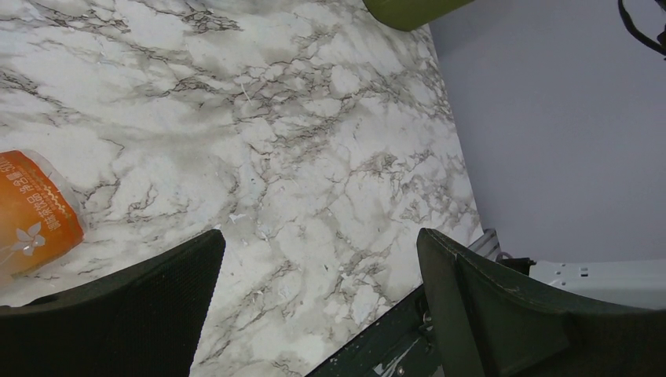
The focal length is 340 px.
Query: How far is the small orange-label bottle at (42, 225) from me, looking through this camera?
Result: 0.172 m
Query: How far to the left or right of where the gripper is pointing is the small orange-label bottle at (42, 225)?
Result: 0.142 m to the left
